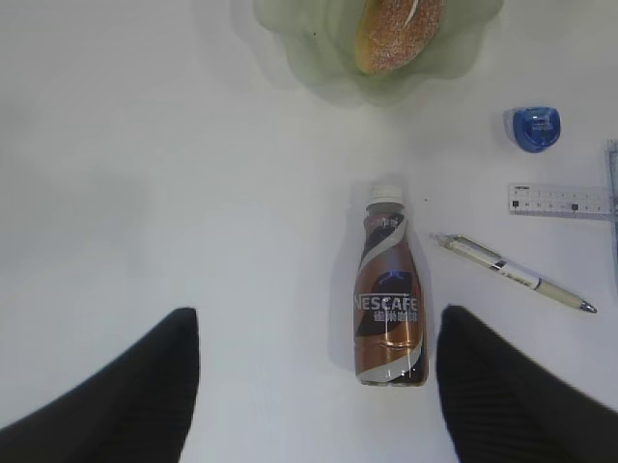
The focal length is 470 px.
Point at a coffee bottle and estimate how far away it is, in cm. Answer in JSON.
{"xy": [389, 311], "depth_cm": 36.8}
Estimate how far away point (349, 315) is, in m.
0.42
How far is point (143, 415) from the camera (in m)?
0.08
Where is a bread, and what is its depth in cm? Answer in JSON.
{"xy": [396, 28], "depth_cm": 40.7}
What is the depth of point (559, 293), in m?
0.41
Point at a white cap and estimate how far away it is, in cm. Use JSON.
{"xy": [382, 193], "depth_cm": 40.7}
